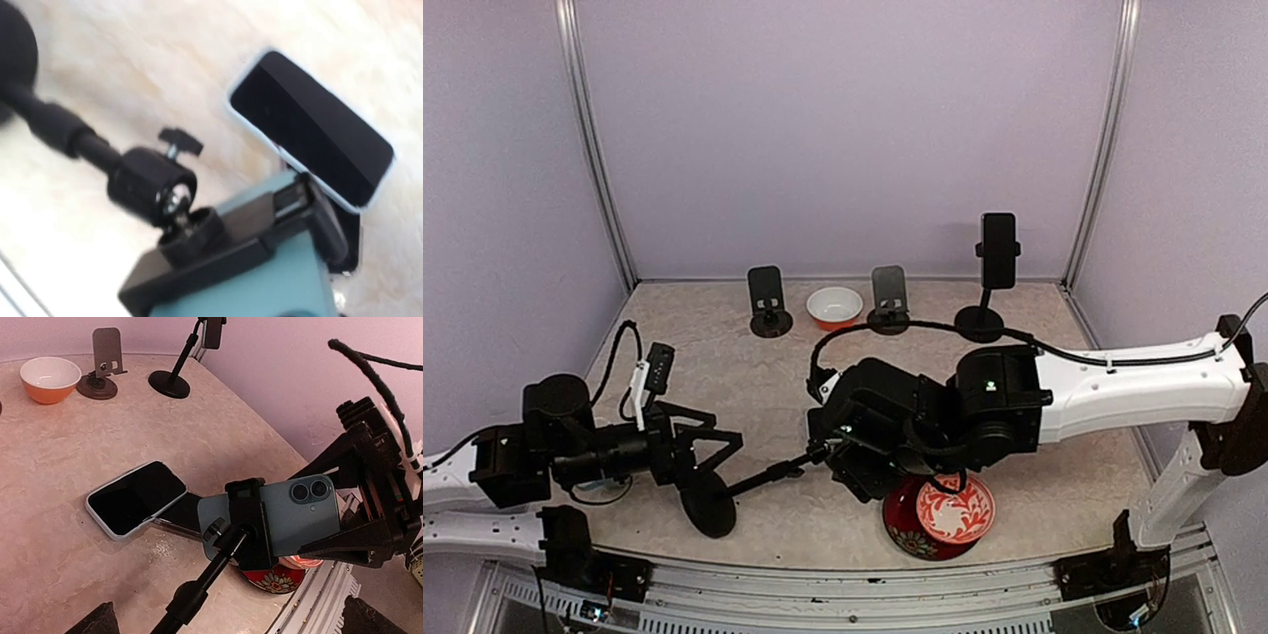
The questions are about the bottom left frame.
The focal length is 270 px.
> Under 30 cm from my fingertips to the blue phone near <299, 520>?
yes
